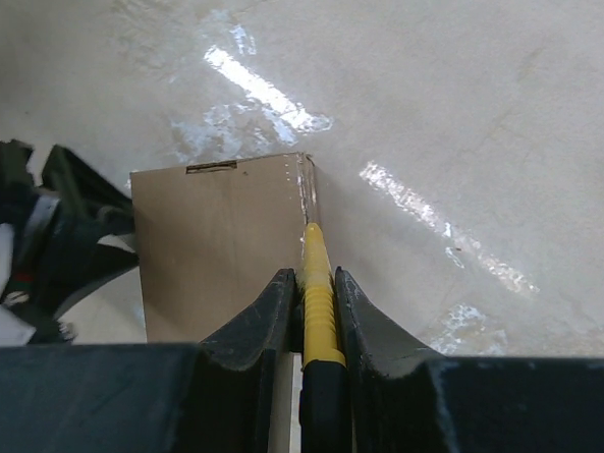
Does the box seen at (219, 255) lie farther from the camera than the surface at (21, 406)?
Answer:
Yep
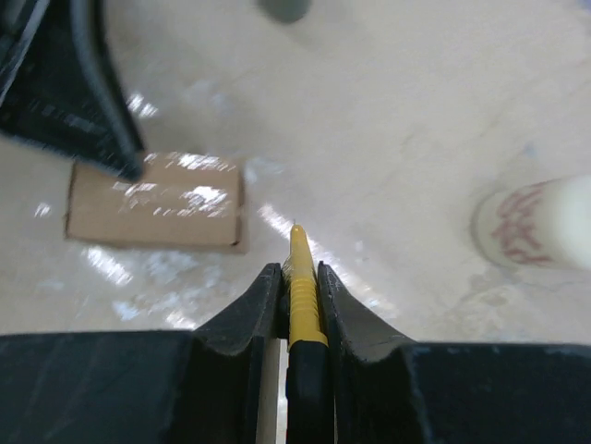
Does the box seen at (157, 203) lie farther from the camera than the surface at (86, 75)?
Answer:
Yep
